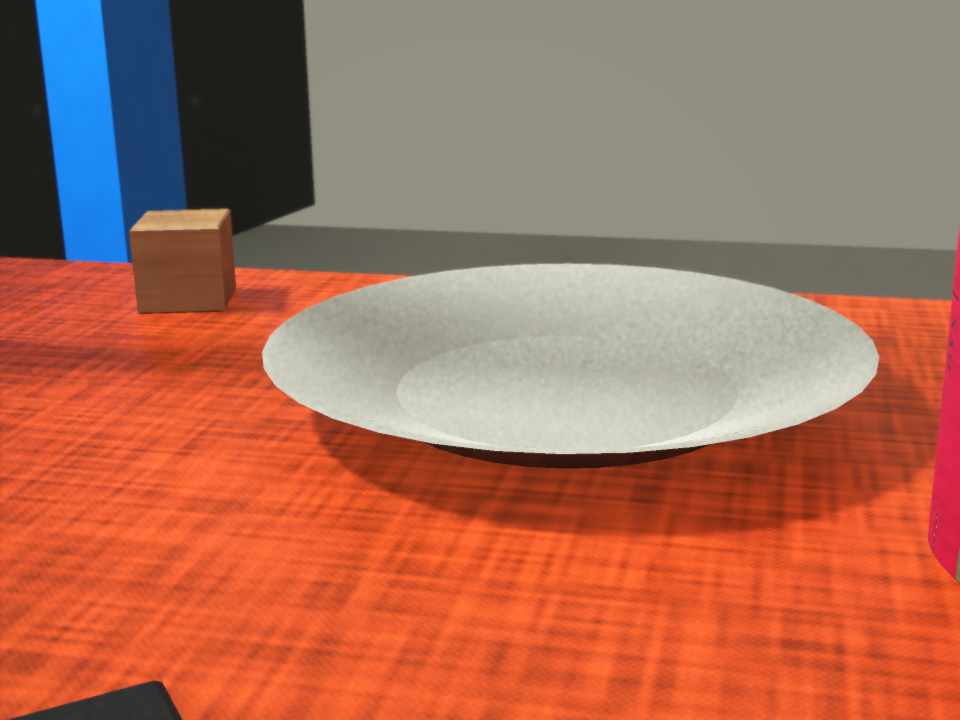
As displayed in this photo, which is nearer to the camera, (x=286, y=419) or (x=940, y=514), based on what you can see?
(x=940, y=514)

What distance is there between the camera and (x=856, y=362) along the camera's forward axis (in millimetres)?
392

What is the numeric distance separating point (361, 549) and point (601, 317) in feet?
0.602

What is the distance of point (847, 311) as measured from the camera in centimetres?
50.9

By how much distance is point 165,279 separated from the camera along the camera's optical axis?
0.516 metres

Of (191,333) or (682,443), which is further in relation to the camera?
(191,333)

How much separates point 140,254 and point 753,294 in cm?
23.6

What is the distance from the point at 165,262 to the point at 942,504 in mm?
325

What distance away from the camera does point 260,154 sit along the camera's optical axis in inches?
193.77

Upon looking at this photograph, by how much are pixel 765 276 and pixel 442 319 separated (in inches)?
149.60

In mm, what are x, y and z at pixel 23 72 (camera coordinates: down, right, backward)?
(-825, -1310, -3747)

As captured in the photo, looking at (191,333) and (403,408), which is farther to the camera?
(191,333)

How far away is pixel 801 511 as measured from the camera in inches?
13.31

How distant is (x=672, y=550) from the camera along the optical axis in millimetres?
318

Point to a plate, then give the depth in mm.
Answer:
(570,361), 444 mm

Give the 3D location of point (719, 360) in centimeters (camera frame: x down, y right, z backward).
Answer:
(0.0, 8.0, -43.9)

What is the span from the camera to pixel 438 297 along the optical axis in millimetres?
481

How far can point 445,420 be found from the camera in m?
0.393
